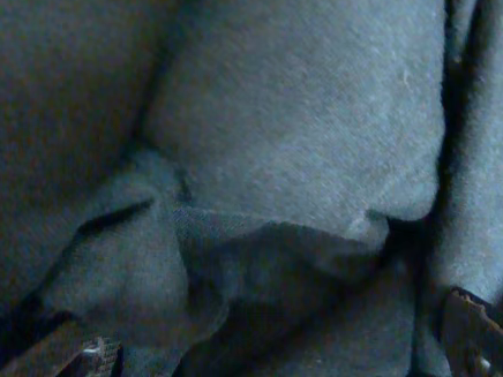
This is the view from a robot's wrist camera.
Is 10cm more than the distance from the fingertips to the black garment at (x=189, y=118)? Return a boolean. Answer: true
